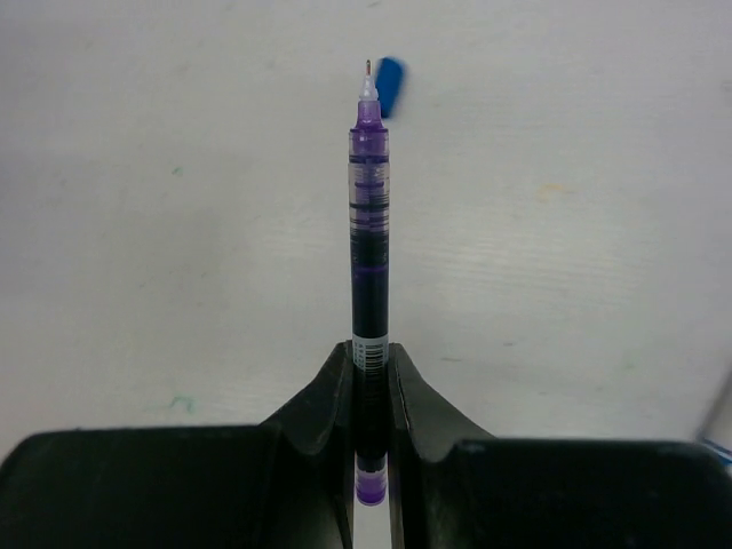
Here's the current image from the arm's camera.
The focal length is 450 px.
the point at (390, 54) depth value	27 cm.
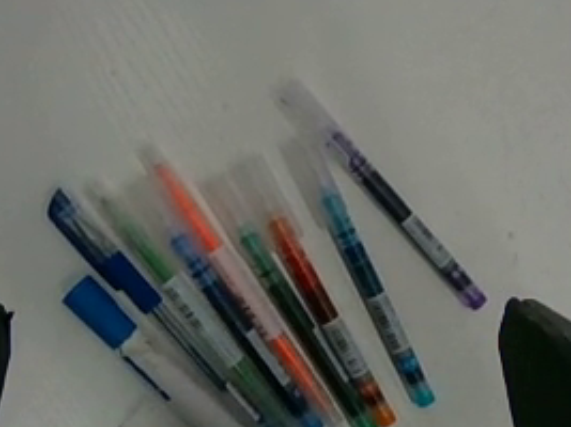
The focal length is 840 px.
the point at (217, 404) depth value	38 cm.
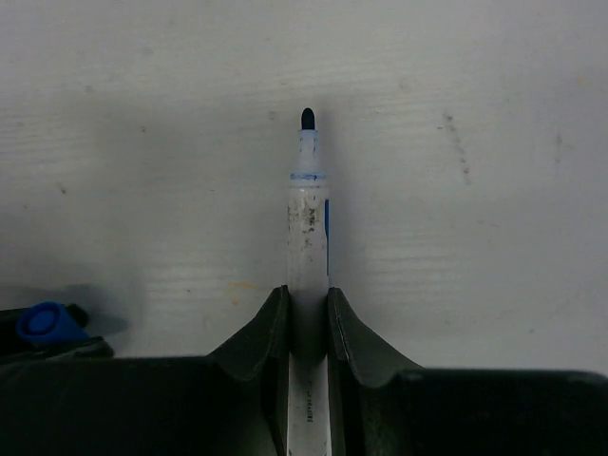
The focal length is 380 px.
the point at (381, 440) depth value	5 cm.
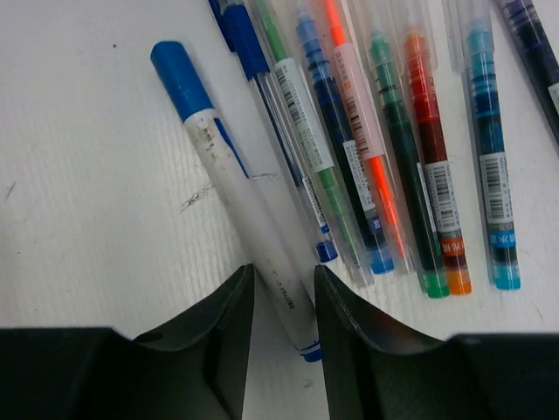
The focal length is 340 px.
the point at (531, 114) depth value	15 cm.
